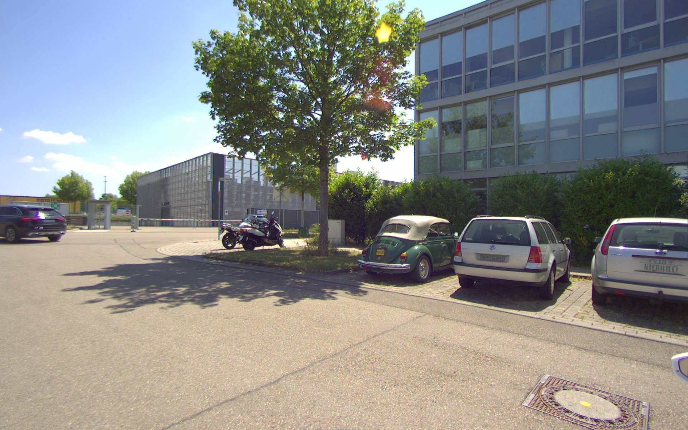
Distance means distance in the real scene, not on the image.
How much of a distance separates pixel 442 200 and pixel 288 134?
6163 mm

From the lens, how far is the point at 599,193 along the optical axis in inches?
404

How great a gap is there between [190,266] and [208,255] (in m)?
1.79

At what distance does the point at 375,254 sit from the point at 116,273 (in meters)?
5.70

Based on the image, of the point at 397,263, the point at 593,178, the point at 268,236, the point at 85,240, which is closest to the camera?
the point at 397,263

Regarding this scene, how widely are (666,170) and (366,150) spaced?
356 inches

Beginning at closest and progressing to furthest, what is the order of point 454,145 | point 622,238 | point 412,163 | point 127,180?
point 622,238 < point 454,145 < point 412,163 < point 127,180

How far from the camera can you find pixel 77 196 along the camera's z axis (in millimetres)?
77319

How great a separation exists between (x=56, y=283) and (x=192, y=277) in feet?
7.67

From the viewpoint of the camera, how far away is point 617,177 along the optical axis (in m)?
10.1

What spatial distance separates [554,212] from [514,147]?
161 inches

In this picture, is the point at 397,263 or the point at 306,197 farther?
the point at 306,197

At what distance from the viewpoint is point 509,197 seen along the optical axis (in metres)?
12.4

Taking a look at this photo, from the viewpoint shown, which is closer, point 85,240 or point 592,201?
point 592,201

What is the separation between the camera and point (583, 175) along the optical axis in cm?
1083

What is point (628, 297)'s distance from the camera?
654 centimetres

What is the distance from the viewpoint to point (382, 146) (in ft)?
40.4

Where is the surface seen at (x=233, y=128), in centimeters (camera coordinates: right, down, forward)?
(-351, -265, 1092)

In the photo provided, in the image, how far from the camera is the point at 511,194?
41.1 ft

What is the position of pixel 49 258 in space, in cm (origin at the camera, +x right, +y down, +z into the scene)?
(-791, 105, 939)

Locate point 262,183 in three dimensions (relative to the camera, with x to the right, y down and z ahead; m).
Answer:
(-11.72, -4.58, 49.19)

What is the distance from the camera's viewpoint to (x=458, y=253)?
670 cm

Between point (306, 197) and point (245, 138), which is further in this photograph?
point (306, 197)
